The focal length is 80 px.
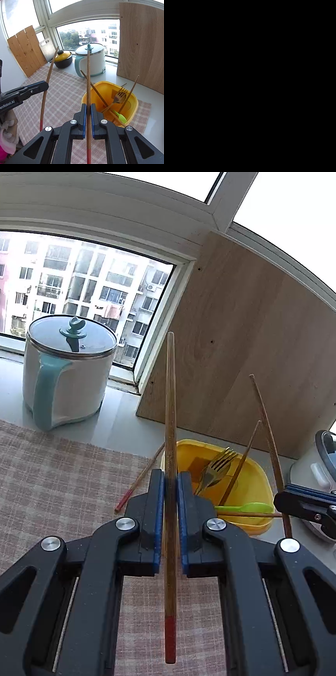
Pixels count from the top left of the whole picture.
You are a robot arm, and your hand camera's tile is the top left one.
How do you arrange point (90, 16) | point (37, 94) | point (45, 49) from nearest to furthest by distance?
point (90, 16) → point (37, 94) → point (45, 49)

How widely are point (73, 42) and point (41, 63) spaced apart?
0.376 m

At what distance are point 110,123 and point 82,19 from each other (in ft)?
1.916

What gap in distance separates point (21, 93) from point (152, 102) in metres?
0.473

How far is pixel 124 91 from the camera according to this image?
21.3cm

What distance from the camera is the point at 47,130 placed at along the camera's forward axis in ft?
0.206

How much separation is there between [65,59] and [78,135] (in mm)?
564

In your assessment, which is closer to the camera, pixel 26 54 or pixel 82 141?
pixel 82 141

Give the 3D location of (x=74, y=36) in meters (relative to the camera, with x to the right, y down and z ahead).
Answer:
(-0.073, -0.404, 0.642)

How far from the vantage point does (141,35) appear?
237 mm

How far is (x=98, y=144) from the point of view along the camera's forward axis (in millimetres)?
226

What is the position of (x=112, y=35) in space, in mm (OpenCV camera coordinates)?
(192, -306, 434)

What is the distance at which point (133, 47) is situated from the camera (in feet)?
0.965

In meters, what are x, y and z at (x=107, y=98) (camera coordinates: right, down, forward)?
(0.095, 0.062, 0.289)

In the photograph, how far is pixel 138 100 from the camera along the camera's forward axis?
0.302 meters

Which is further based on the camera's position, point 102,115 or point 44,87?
point 44,87

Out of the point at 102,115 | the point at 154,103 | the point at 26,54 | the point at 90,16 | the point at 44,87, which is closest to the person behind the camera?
the point at 102,115

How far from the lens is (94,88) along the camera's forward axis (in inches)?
9.00

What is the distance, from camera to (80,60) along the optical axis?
39.5 cm

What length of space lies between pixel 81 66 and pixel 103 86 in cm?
20.3

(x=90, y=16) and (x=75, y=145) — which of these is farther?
(x=90, y=16)

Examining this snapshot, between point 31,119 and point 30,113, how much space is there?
49mm

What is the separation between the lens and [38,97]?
1.529 feet
